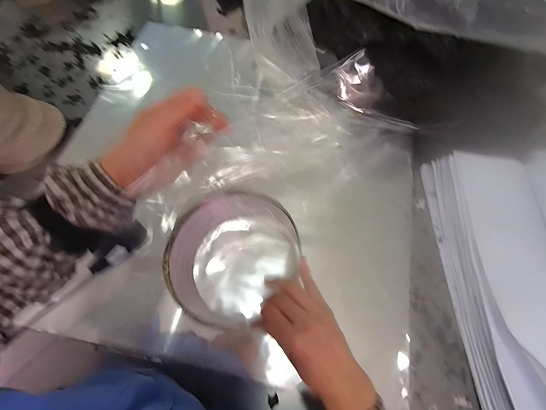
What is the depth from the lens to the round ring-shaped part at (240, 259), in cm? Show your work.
Edges: (229, 189), (229, 329)
Actual span parallel to the image plane ~ 25.1 cm
Span in the image = 329 - 189 = 140 px
Focal length ~ 240 px
Depth = focal length * actual span / span in the image = 240 * 25.1 / 140 = 43.0 cm
